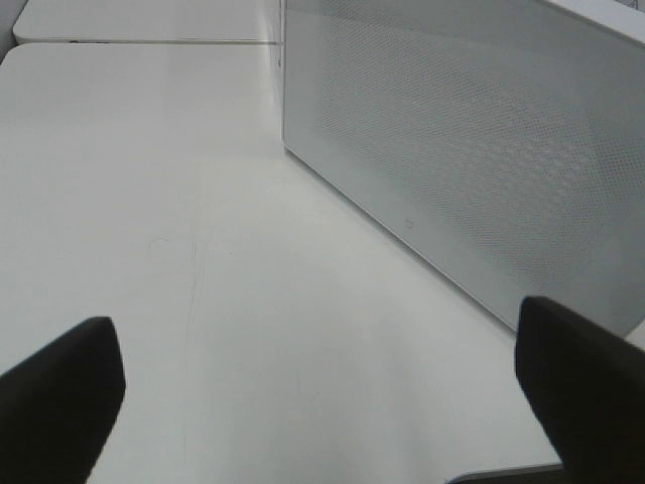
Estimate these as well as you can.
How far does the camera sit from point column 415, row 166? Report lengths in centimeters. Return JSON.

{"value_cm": 40.1}

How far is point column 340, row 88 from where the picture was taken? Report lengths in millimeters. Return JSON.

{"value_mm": 423}

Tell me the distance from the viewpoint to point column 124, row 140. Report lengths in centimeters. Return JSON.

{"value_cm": 53.9}

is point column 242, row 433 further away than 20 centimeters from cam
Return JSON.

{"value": true}

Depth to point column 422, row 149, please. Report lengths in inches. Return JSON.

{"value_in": 15.2}

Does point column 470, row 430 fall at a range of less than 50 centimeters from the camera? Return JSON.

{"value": true}

